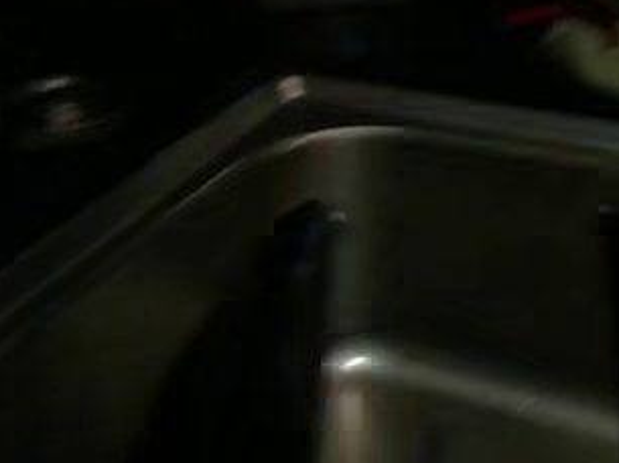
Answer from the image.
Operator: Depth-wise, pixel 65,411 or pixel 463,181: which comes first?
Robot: pixel 65,411
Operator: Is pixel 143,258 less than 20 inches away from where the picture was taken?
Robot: Yes
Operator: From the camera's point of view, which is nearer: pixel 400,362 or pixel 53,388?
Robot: pixel 53,388
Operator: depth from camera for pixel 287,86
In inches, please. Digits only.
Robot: 21
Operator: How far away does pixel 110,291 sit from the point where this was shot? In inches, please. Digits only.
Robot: 16
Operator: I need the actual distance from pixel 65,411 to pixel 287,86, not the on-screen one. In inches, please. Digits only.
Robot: 9
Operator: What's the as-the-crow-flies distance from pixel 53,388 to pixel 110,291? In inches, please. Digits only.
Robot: 2
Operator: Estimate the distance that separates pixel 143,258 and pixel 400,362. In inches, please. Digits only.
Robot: 8
